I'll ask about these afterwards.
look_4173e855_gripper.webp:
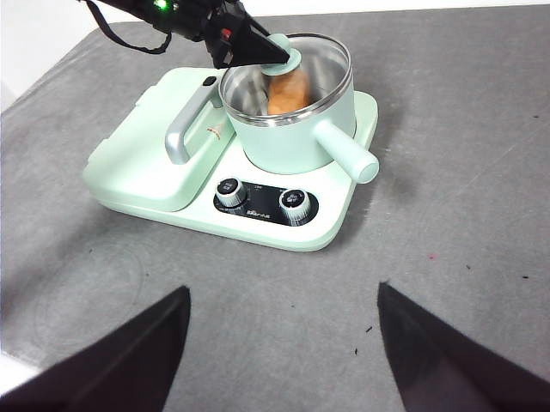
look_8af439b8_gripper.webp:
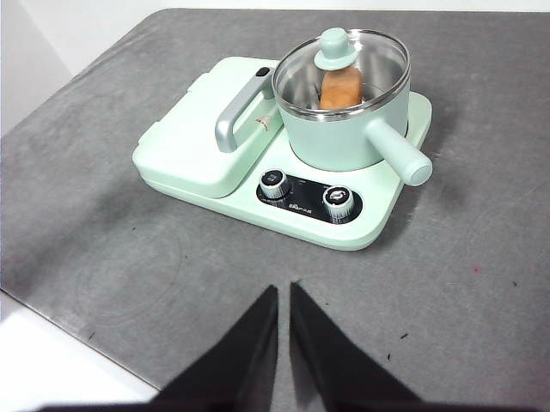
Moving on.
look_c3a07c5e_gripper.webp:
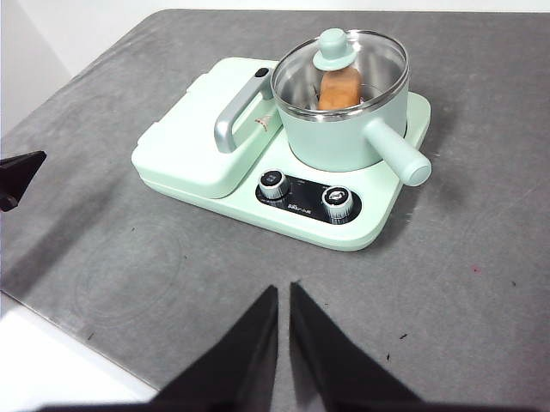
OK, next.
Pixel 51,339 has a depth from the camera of 48.2 cm.
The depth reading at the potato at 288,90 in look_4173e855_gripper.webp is 44.2 cm.
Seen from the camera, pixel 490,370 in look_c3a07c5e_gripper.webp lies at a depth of 35.3 cm.
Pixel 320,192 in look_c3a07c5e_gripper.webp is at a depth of 45.6 cm.
